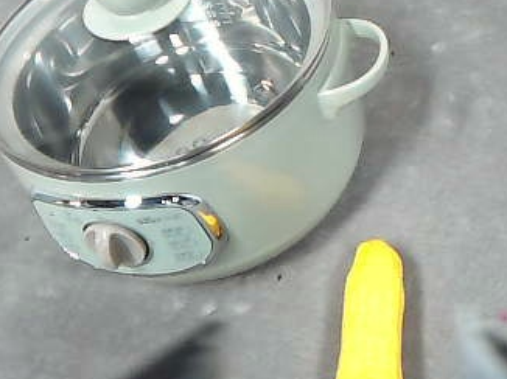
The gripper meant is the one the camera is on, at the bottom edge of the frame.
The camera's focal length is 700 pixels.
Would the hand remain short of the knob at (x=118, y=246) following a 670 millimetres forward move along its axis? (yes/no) No.
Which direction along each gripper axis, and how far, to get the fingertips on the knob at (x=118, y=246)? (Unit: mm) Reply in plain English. The gripper should go 141 millimetres to the left, 105 millimetres down and 278 millimetres forward.
